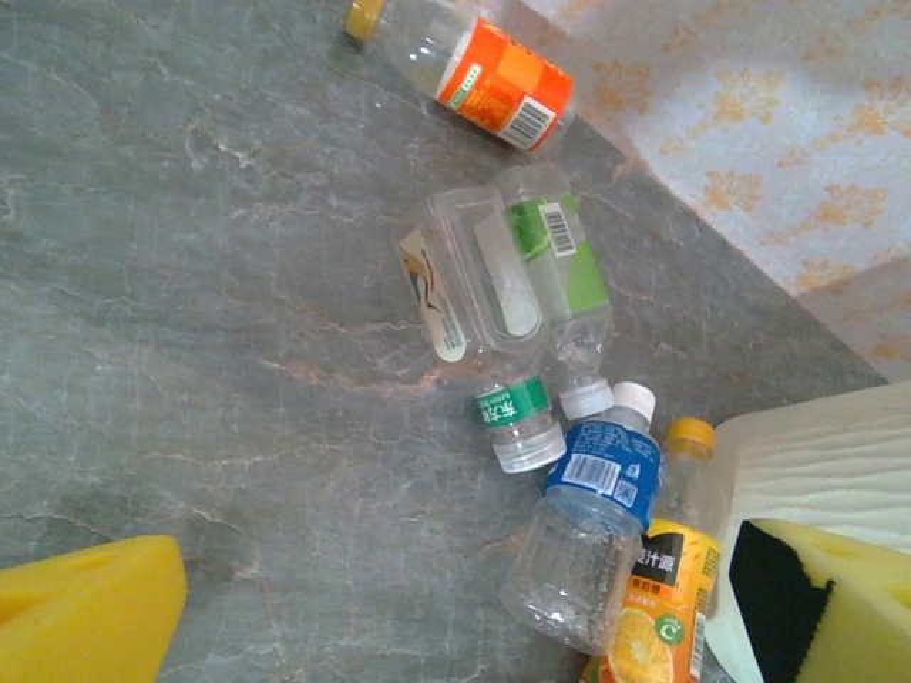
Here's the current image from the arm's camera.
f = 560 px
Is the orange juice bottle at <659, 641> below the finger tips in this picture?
Yes.

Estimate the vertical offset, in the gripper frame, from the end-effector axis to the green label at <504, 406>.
Down 3.8 inches.

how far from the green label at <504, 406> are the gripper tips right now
Approximately 8.7 inches.

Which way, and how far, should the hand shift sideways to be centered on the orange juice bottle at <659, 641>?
Right 4.5 inches.

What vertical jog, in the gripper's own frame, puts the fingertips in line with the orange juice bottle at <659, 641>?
Down 8.3 inches.

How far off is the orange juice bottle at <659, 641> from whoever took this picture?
Approximately 12.1 inches.

